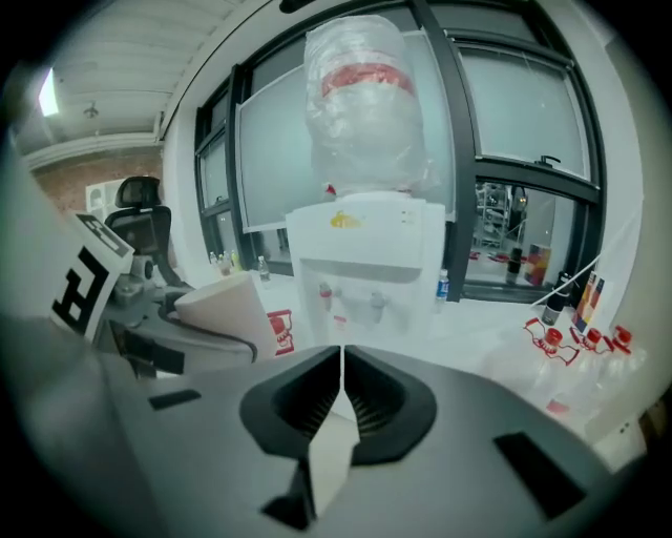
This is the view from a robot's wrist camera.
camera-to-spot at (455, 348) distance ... 0.472m
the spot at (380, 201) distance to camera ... 0.216m
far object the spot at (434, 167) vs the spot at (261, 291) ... the spot at (261, 291)
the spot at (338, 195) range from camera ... 0.326m
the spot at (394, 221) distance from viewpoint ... 0.216m
